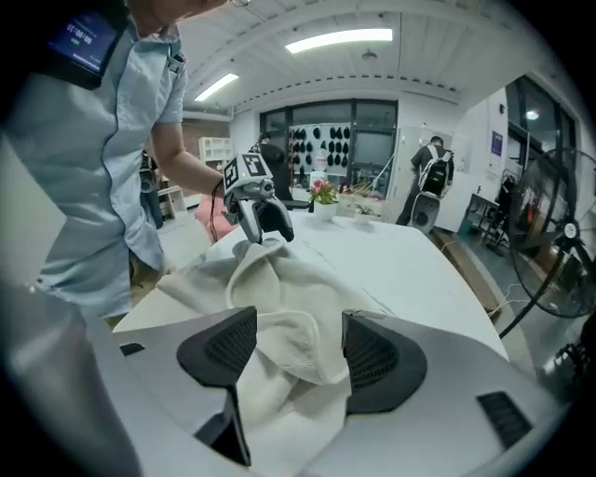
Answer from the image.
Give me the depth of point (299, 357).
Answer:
The image puts point (299, 357) at a depth of 14.6 centimeters.
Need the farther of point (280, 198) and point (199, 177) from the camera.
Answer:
Looking at point (280, 198) and point (199, 177), the one further back is point (280, 198).
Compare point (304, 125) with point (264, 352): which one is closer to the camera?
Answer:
The nearer to the camera, of point (304, 125) and point (264, 352), is point (264, 352).
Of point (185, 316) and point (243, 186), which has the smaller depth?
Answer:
When point (185, 316) and point (243, 186) are compared by distance to the camera, the closer is point (185, 316).
